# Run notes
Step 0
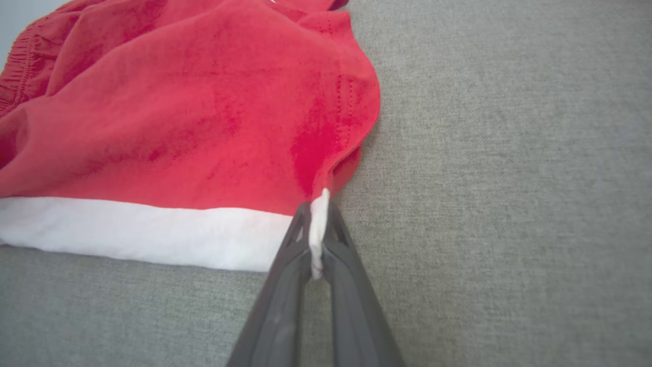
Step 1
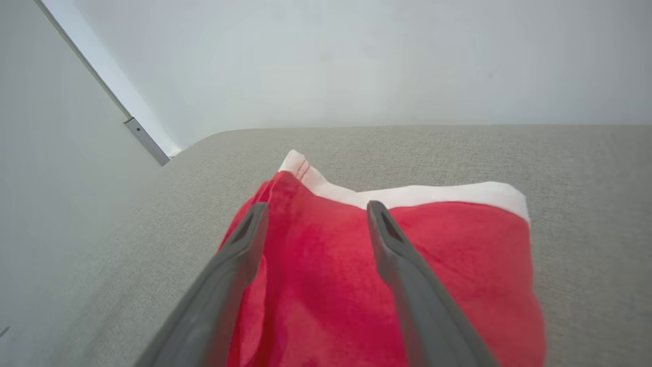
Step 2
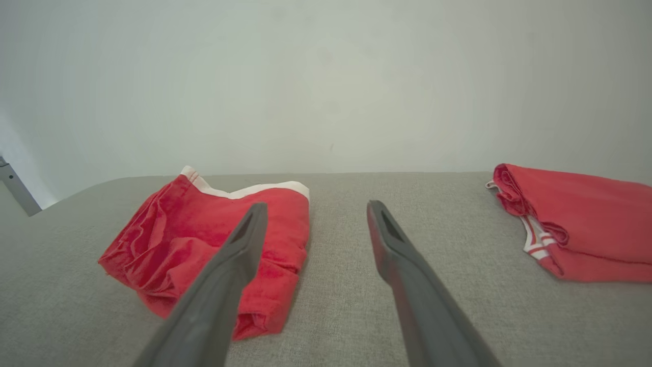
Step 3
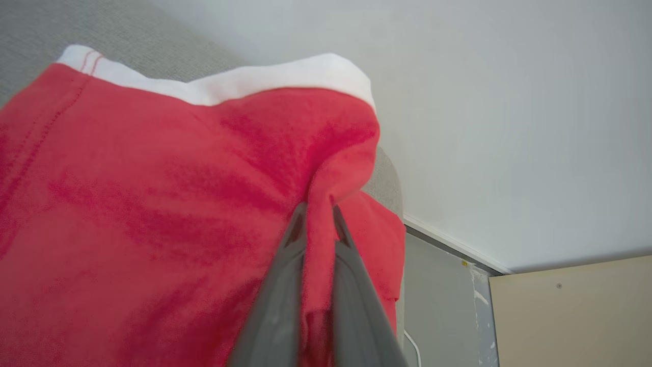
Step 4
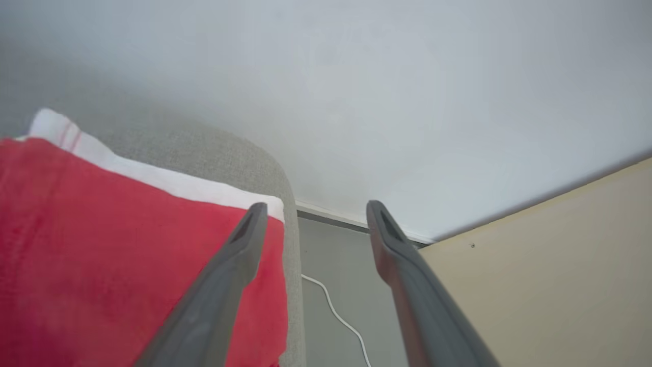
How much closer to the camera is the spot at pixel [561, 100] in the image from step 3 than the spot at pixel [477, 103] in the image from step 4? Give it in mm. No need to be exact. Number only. 63
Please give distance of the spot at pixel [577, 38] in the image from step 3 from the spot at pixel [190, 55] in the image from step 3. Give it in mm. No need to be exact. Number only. 433
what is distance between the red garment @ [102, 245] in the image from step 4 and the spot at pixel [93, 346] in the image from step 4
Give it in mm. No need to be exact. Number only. 56
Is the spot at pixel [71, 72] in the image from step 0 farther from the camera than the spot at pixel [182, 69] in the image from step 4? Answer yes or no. no
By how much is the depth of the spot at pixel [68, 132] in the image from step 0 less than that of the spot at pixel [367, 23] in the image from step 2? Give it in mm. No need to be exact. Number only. 362
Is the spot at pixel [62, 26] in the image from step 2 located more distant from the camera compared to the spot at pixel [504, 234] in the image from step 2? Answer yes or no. yes
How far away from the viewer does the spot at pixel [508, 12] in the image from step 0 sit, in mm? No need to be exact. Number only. 144
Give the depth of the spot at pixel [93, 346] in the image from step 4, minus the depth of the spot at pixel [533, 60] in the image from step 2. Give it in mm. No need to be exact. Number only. -334
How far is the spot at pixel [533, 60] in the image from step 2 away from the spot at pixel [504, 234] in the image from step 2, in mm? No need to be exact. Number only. 414
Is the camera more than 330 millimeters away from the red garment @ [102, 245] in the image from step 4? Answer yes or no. no
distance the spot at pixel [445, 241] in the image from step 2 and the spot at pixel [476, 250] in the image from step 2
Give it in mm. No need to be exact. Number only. 29
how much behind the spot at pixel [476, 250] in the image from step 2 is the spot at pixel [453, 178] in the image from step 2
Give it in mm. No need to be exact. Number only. 155
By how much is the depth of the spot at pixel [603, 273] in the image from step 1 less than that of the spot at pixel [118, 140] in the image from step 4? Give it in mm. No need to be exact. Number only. 88
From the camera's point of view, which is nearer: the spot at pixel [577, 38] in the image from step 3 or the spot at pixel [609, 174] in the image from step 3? spot at pixel [577, 38] in the image from step 3
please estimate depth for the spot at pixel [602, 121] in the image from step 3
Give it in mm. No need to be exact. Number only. 349
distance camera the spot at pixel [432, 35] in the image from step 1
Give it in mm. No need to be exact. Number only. 380
